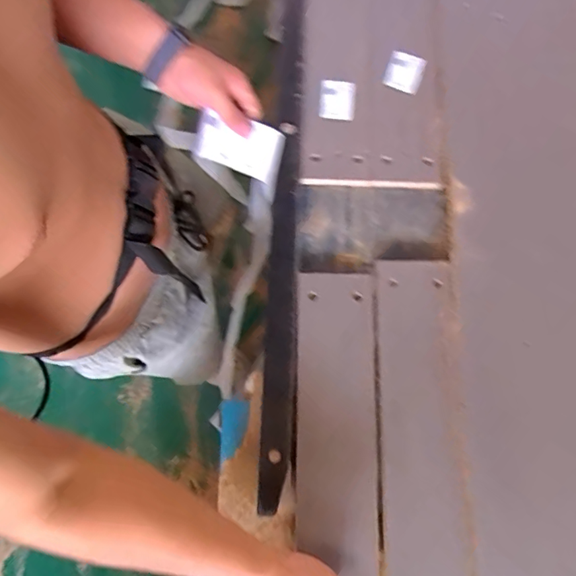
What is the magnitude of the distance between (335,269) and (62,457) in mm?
414

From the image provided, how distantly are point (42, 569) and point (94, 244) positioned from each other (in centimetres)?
142.6

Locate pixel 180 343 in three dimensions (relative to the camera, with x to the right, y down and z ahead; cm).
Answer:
(-15.1, 7.8, 68.1)

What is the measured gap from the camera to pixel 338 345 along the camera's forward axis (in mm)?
647

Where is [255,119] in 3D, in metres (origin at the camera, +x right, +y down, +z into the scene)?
(-0.037, -0.195, 0.566)

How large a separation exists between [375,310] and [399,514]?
0.256 m

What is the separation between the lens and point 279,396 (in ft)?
2.051

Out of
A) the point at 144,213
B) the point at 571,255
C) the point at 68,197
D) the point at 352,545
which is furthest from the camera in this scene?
the point at 571,255

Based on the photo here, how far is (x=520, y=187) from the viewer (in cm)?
102.8

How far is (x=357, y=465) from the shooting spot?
611 millimetres

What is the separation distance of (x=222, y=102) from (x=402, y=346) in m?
0.376

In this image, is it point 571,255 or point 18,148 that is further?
point 571,255

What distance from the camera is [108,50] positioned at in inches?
20.79

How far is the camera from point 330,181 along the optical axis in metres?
0.697

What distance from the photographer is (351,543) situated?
1.961 feet

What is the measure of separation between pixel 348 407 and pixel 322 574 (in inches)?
7.86

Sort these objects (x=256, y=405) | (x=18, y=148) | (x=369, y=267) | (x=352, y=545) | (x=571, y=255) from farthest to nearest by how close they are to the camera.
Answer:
1. (x=571, y=255)
2. (x=256, y=405)
3. (x=369, y=267)
4. (x=352, y=545)
5. (x=18, y=148)

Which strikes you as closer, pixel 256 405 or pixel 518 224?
pixel 256 405

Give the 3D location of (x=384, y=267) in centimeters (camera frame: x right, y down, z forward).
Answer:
(13.3, -2.8, 67.0)

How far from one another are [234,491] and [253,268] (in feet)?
2.278

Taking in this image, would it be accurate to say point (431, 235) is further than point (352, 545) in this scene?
Yes

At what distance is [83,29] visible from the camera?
503 mm

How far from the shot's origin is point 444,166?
2.259 ft
